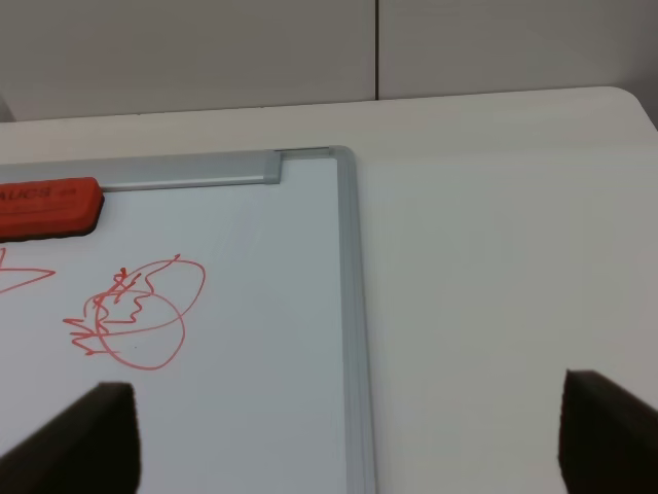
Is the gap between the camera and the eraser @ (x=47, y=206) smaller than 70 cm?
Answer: yes
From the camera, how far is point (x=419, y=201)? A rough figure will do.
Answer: 55 cm
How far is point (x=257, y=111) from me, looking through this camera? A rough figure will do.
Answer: 68 cm
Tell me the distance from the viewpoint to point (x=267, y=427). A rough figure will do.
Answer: 41 cm
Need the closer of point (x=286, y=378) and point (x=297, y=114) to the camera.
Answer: point (x=286, y=378)
